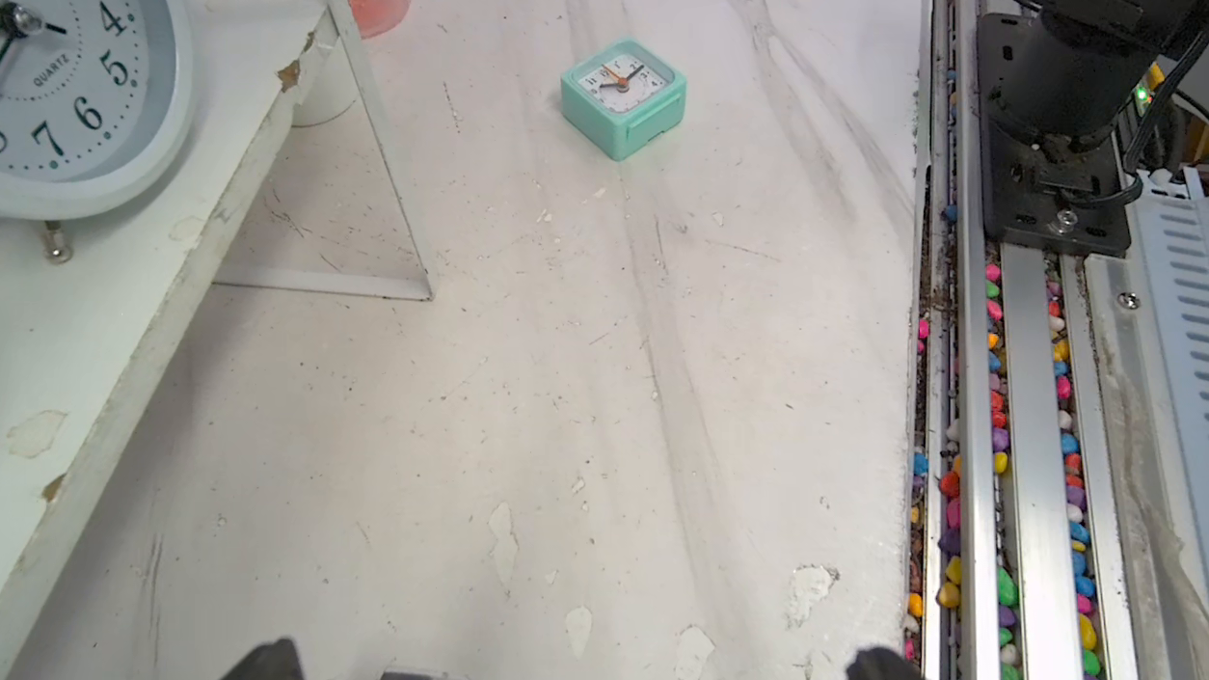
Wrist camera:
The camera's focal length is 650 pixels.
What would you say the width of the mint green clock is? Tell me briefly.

Maybe 0.07 m.

